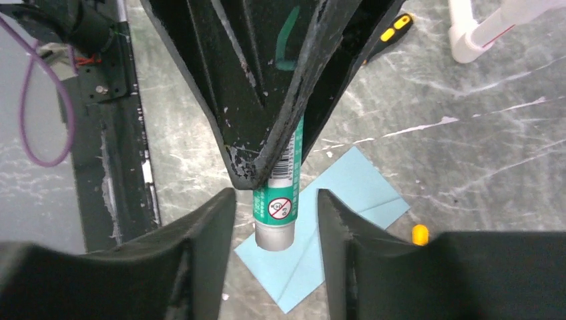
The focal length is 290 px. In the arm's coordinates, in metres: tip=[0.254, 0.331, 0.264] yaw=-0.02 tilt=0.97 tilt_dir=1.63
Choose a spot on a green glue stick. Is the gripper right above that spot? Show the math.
Green glue stick: at (275, 198)
Going straight down, the gripper lands at: (277, 195)
Gap right in the picture ≈ 0.005 m
Gap up in the picture ≈ 0.000 m
Picture right, in the arm's axes = (cos(yaw), sin(yaw)) = (cos(-0.02), sin(-0.02)) = (1.000, -0.020)
Picture up, in the arm's axes = (-sin(yaw), cos(yaw)) = (0.020, 1.000)
Move = gap right * picture right + gap up * picture up = 0.005 * (1.000, -0.020) + 0.000 * (0.020, 1.000) = (0.005, 0.000) m
Target = tip + move = (0.254, 0.331) + (0.005, 0.000) = (0.259, 0.331) m
Distance to move = sqrt(0.005^2 + 0.000^2) = 0.005 m
Lined up (within 0.02 m)? 0.005 < 0.02, so yes
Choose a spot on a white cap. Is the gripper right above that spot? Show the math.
White cap: at (273, 236)
Going straight down, the gripper lands at: (277, 195)
Gap right in the picture ≈ 0.003 m
Gap up in the picture ≈ -0.016 m
Picture right, in the arm's axes = (cos(yaw), sin(yaw)) = (cos(-0.02), sin(-0.02)) = (1.000, -0.020)
Picture up, in the arm's axes = (-sin(yaw), cos(yaw)) = (0.020, 1.000)
Move = gap right * picture right + gap up * picture up = 0.003 * (1.000, -0.020) + (-0.016) * (0.020, 1.000) = (0.003, -0.016) m
Target = tip + move = (0.254, 0.331) + (0.003, -0.016) = (0.257, 0.315) m
Distance to move = sqrt(0.003^2 + (-0.016)^2) = 0.016 m
Lined up (within 0.02 m)? 0.016 < 0.02, so yes
